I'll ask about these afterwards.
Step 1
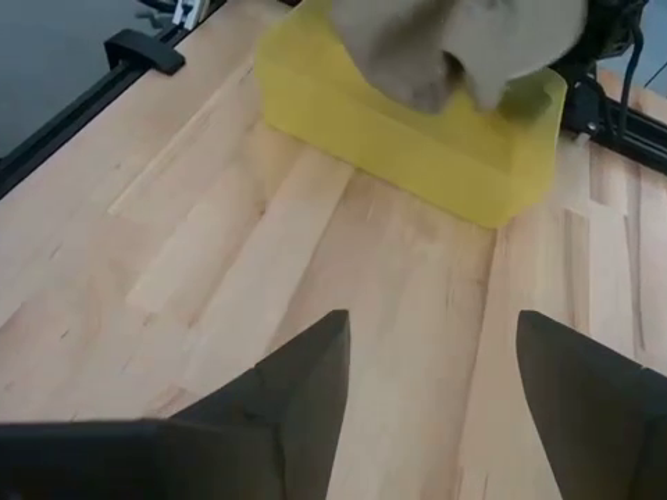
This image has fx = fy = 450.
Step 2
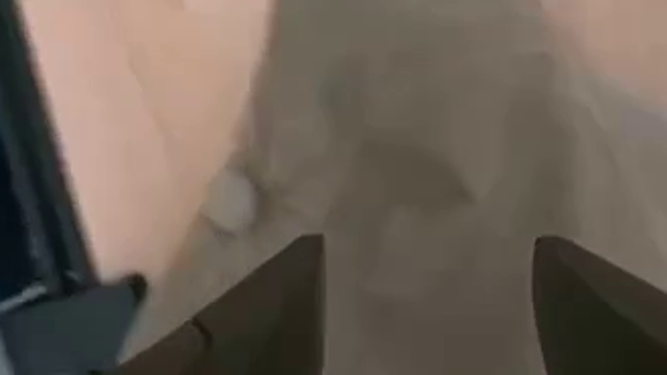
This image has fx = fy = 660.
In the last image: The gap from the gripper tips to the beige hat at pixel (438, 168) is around nine centimetres.
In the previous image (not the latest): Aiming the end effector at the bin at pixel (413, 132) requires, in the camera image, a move up.
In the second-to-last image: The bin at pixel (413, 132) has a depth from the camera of thirty-five centimetres.
